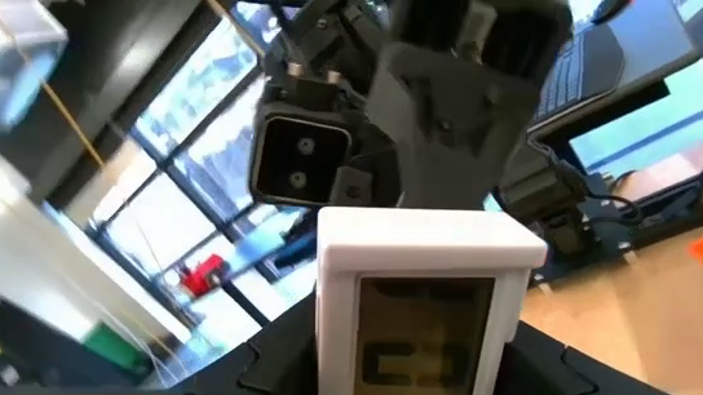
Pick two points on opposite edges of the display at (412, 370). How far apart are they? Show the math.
Physical size ≈ 2.1 cm
Edges: (357, 367), (473, 374)
Size in pixels = √((473 − 357)² + (374 − 367)²) = 116 px
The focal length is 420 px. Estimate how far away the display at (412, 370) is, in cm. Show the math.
Depth = focal length × physical size / size in pixels = 420 × 2.1 / 116 = 7.6 cm
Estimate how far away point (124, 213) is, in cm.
424.0
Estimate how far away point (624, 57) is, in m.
0.799
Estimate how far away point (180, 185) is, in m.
3.983
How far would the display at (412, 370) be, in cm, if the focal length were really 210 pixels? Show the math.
Depth = focal length × physical size / size in pixels = 210 × 2.1 / 116 = 3.8 cm
